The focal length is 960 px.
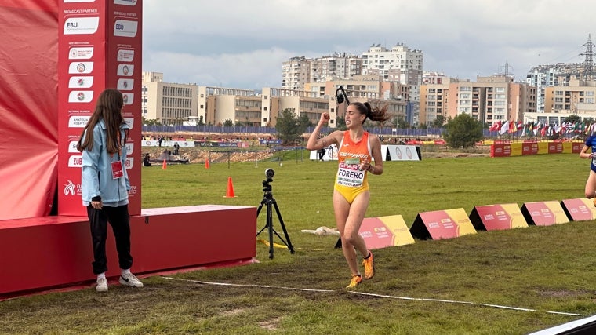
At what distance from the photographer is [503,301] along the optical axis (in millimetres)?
10609

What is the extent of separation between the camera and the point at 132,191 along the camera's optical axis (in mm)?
12164

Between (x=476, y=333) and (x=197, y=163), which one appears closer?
(x=476, y=333)

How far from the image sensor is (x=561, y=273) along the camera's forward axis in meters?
13.1

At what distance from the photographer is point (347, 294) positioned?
11.0 meters

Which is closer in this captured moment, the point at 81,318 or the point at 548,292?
the point at 81,318

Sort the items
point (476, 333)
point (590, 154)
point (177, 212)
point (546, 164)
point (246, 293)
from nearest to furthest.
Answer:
point (476, 333)
point (246, 293)
point (177, 212)
point (590, 154)
point (546, 164)

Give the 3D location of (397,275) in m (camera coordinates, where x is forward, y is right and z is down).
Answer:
(12.77, 1.32, 1.44)

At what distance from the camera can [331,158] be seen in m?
67.6

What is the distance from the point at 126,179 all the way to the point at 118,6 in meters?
2.16

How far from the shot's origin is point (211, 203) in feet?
90.5

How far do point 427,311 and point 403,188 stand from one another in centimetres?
2668

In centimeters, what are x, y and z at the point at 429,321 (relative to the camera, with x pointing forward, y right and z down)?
(929, 127, 149)

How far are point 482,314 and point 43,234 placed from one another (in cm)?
488

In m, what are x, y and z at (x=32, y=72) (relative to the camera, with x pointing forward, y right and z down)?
(11.84, -3.28, -1.17)

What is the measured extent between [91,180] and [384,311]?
359 cm

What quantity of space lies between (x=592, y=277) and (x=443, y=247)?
3873mm

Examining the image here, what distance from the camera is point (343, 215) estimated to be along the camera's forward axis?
38.4ft

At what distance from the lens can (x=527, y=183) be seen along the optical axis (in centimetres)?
4053

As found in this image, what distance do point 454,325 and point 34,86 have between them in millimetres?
6038

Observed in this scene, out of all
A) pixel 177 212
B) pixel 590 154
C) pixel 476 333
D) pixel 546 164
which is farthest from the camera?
pixel 546 164

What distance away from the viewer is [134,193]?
12.2 meters

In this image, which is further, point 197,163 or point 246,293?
point 197,163
